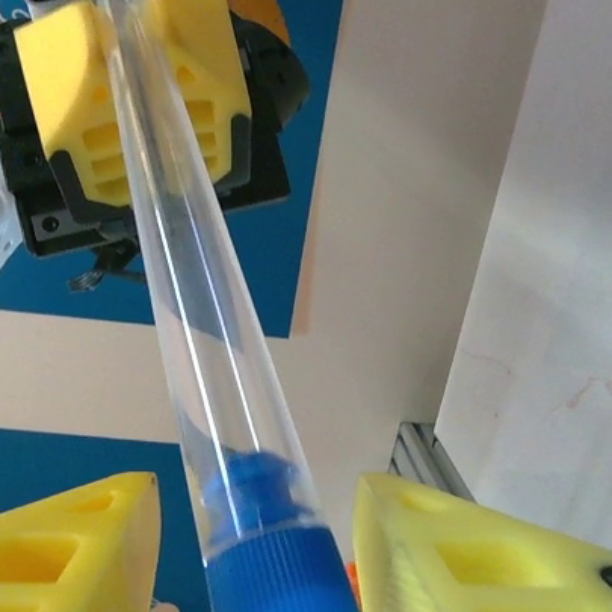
(1) Looking at this frame, how far are the fingertips from the blue cap at (280, 585)?
Solution: 3.3 cm.
